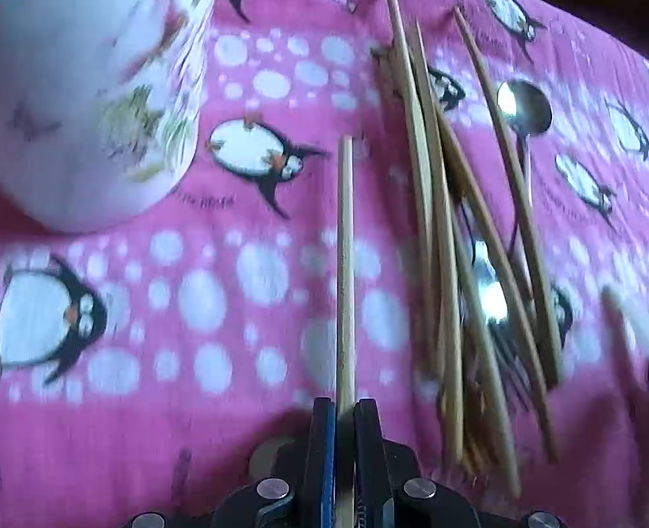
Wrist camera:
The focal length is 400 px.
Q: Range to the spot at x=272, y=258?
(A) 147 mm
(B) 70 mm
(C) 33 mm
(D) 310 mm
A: (A) 147 mm
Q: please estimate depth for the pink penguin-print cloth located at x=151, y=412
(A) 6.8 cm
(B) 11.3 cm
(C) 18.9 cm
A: (B) 11.3 cm
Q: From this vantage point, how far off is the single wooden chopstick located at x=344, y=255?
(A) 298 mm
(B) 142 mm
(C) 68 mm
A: (B) 142 mm
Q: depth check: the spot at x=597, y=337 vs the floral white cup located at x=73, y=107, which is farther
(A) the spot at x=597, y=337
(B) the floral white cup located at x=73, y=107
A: (A) the spot at x=597, y=337
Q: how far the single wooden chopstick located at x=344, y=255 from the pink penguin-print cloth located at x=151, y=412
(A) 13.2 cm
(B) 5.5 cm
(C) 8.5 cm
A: (C) 8.5 cm
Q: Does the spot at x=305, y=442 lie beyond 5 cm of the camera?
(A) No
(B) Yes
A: (B) Yes
